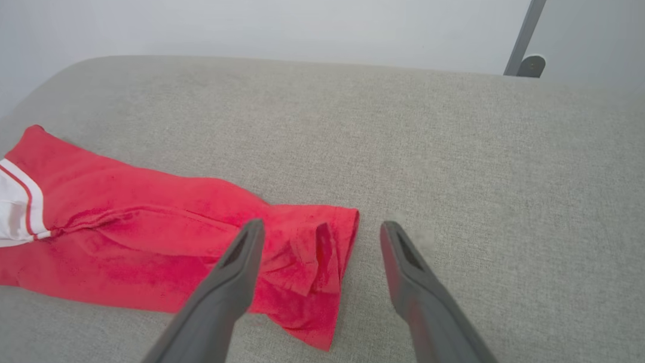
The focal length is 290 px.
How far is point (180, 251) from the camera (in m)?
0.224
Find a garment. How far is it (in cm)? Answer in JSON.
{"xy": [81, 227], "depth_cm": 25.7}
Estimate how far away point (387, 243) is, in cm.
9.9
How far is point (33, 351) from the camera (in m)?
0.245
